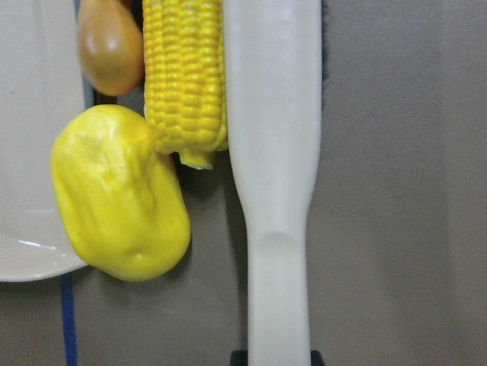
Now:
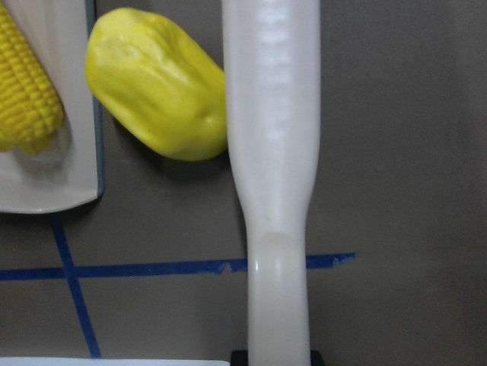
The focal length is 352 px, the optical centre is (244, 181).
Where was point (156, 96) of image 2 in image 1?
moved
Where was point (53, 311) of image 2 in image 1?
out of view
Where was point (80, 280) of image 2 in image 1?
out of view
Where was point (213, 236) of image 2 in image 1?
out of view
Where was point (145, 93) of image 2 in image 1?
moved
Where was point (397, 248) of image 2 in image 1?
out of view
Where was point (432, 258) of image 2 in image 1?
out of view
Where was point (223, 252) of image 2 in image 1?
out of view
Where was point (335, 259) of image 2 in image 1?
out of view
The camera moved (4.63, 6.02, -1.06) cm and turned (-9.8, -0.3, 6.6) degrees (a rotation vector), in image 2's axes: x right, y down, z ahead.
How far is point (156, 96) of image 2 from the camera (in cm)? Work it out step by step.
Same point in image 1: it moved, so can't triangulate
Depth ≈ 17.2 cm
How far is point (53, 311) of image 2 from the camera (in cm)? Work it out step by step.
Same point in image 1: out of view, so can't triangulate
Depth ≈ 28.6 cm
